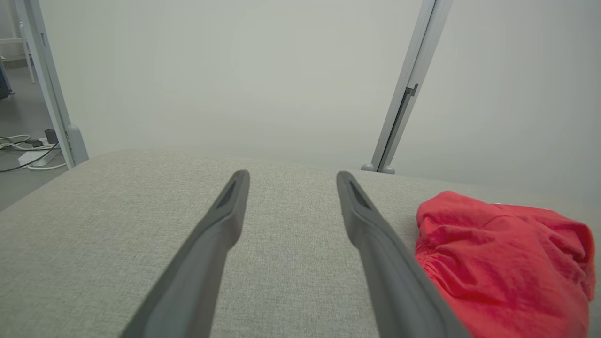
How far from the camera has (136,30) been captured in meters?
0.570

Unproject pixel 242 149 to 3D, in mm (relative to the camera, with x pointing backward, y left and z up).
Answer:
(-731, 185, 41)

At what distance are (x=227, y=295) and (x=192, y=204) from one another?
134 mm

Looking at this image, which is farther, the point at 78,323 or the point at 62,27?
the point at 62,27

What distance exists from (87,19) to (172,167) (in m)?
0.545

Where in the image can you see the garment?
(502, 263)

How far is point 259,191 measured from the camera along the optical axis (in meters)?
0.331

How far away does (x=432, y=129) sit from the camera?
26.87 inches

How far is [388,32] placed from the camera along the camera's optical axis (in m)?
0.564

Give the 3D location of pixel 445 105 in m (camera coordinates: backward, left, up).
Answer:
(-0.646, -0.416, 0.165)

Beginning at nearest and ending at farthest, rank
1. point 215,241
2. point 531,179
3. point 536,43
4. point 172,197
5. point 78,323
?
point 215,241, point 78,323, point 172,197, point 536,43, point 531,179

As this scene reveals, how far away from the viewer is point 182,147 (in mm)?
731

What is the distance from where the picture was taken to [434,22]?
0.553 metres

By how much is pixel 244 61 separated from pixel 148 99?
0.313 m

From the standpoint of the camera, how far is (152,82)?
0.633 metres

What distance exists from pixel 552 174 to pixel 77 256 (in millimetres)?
1203

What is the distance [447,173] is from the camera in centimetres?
75.4

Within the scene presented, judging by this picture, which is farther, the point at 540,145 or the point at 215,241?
the point at 540,145
